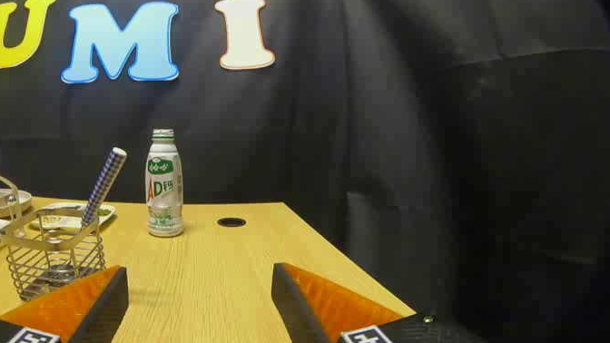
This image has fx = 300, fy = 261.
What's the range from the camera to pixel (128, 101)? 66.1cm.
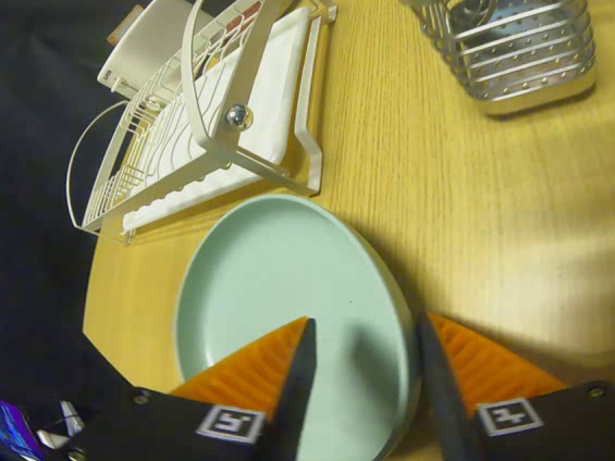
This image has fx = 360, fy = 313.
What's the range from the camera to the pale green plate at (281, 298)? 22.4cm.
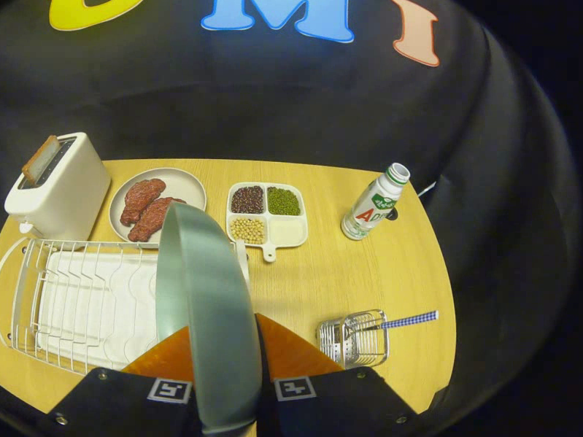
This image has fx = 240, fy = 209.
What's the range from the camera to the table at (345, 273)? 43.5cm.
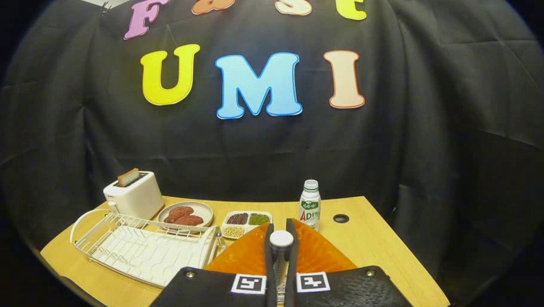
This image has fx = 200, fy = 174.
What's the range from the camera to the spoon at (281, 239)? 10.7cm.
